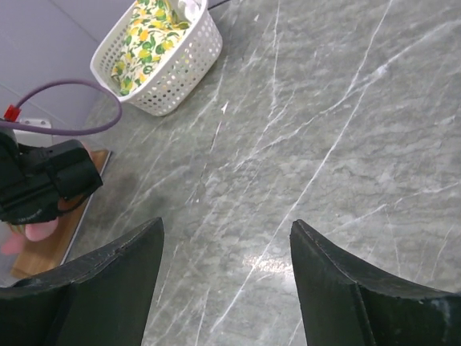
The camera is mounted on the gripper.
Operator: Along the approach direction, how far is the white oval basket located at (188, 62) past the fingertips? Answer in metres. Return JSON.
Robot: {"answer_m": 0.417}
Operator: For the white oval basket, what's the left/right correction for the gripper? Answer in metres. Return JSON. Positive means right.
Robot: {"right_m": -0.079}
